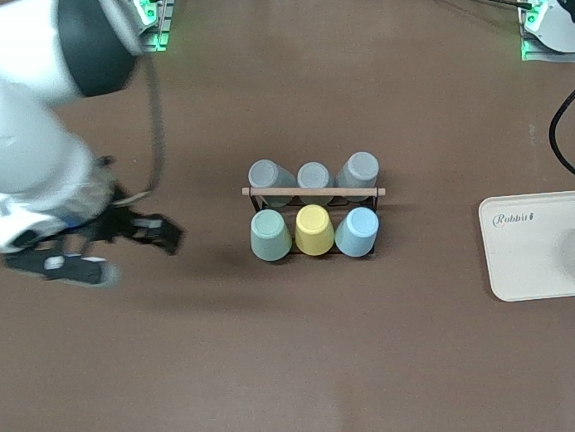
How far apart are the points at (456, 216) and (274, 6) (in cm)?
66.5
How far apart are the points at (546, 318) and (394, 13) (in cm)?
77.5
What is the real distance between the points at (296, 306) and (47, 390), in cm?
49.1
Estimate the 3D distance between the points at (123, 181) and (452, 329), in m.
0.753
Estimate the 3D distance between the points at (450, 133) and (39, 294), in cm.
92.1
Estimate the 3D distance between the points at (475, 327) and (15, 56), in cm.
87.4
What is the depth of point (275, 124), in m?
1.206
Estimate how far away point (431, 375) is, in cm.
102.9
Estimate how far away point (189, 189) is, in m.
1.159
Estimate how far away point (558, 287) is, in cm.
107.8
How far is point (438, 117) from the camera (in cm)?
121.0
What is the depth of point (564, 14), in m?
1.179
